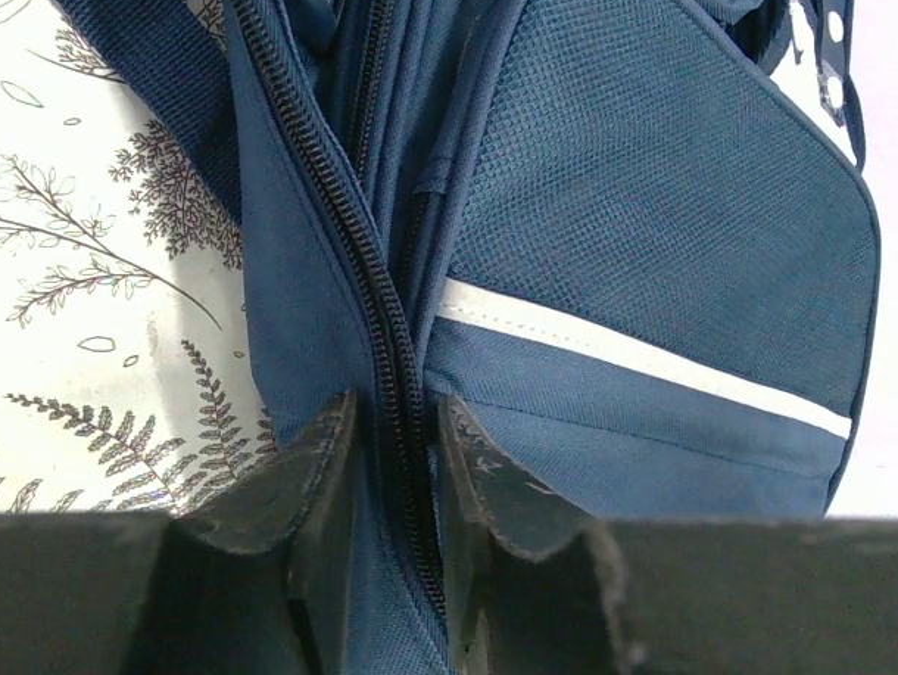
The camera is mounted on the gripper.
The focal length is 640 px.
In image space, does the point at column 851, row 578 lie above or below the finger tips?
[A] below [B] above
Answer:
[A]
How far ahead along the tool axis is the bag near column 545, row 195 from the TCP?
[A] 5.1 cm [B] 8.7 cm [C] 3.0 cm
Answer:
[A]
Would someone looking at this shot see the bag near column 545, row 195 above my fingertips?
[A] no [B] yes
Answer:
[B]
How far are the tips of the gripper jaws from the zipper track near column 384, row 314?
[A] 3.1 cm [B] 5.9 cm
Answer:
[A]
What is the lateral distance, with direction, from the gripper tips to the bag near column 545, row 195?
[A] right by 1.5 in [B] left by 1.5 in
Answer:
[A]
